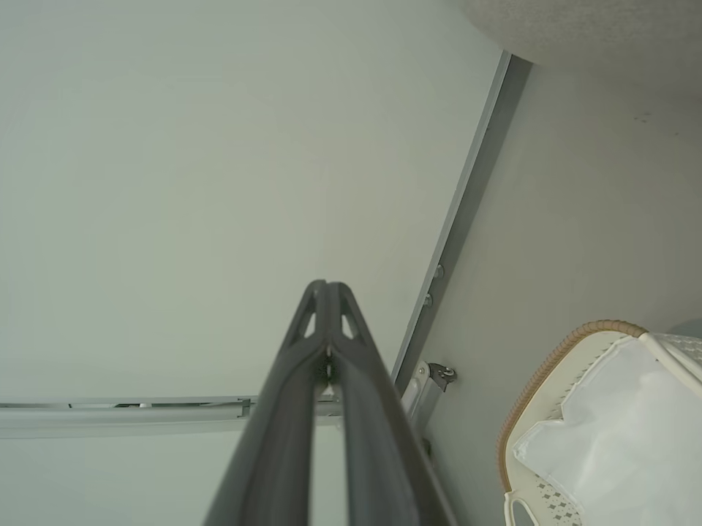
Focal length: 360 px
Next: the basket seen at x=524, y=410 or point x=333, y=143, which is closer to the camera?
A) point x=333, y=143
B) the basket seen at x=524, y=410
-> B
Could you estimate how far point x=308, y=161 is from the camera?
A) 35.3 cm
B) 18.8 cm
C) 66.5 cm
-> C
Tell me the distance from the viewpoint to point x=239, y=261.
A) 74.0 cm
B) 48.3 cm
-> A
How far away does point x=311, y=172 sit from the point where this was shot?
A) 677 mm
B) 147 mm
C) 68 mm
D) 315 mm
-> A
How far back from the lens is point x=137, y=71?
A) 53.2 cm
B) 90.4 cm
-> A
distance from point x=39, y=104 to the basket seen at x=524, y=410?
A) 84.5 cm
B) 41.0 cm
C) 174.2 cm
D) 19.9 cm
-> A
